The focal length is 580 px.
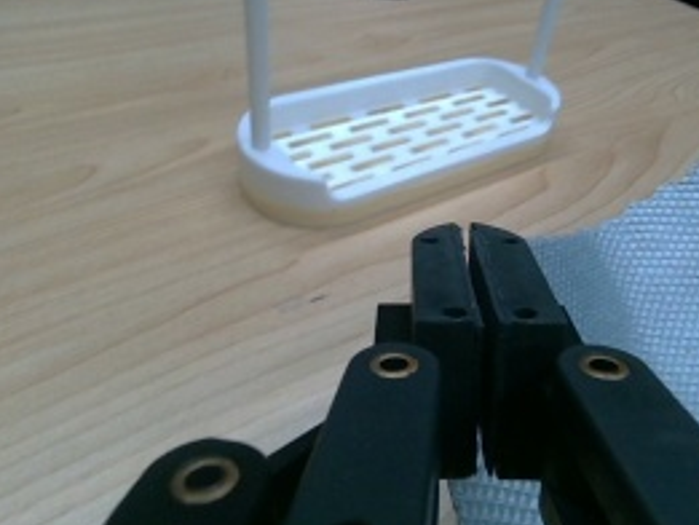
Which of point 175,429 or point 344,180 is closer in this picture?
point 175,429

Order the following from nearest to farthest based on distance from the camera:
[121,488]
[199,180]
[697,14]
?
[121,488], [199,180], [697,14]

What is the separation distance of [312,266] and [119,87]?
0.553ft

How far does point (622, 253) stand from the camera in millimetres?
184

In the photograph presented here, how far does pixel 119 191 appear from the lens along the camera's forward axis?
0.251 metres

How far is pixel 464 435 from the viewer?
7.9 cm

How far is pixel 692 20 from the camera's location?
0.458 meters

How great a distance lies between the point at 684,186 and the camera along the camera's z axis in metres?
0.187

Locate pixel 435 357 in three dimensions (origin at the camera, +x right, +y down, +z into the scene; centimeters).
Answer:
(1.1, 1.2, 7.1)

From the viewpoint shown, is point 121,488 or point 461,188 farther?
point 461,188

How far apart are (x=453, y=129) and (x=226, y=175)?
0.110 metres

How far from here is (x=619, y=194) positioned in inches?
10.56

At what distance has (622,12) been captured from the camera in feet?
1.506

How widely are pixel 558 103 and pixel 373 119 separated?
94 mm

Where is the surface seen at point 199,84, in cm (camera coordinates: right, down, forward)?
(-8.1, -9.7, 32.2)

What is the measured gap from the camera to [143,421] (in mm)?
176

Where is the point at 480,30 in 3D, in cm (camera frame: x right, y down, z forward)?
(9.5, -16.7, 40.6)

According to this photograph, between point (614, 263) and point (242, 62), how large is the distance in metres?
0.250

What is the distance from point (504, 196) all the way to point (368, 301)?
93mm

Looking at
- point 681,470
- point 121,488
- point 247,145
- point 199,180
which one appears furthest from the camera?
point 199,180

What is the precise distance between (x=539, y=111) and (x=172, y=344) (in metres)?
0.210

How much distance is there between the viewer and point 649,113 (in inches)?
13.00
